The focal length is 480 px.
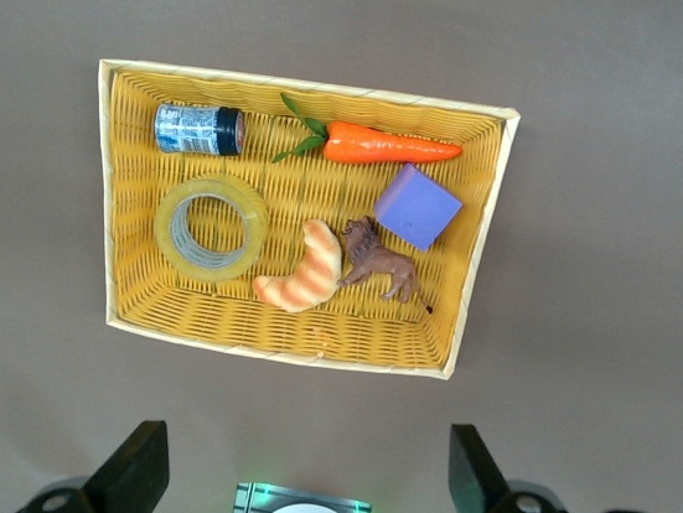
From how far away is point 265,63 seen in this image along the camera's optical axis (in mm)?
495

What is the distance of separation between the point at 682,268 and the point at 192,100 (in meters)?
0.576

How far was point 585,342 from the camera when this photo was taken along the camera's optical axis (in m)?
0.582

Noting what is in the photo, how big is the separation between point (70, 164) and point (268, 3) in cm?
28.0

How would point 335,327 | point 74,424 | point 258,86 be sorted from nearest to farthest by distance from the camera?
point 258,86, point 335,327, point 74,424

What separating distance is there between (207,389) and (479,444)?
54.8 cm

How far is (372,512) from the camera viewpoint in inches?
26.75

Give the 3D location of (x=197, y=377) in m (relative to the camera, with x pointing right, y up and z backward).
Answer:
(-0.185, -0.156, -0.617)

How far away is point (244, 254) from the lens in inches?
19.86

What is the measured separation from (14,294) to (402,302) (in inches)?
18.66

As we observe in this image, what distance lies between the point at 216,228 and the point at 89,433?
1.159 ft

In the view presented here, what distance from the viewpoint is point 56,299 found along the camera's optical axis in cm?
58.7

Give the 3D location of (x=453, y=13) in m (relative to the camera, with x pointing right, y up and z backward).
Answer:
(0.111, 0.242, -0.475)

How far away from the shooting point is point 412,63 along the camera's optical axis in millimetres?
490

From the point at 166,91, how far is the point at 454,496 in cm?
45.3

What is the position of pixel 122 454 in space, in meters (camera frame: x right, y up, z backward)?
(-0.058, -0.053, -0.126)

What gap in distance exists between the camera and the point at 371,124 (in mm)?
494

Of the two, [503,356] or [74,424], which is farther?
[74,424]

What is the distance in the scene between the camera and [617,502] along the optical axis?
0.656 m

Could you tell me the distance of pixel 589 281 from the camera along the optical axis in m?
0.557

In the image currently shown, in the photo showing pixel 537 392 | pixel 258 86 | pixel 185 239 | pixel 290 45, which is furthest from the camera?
pixel 537 392

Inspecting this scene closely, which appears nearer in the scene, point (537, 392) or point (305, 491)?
point (537, 392)

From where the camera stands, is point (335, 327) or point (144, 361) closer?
point (335, 327)
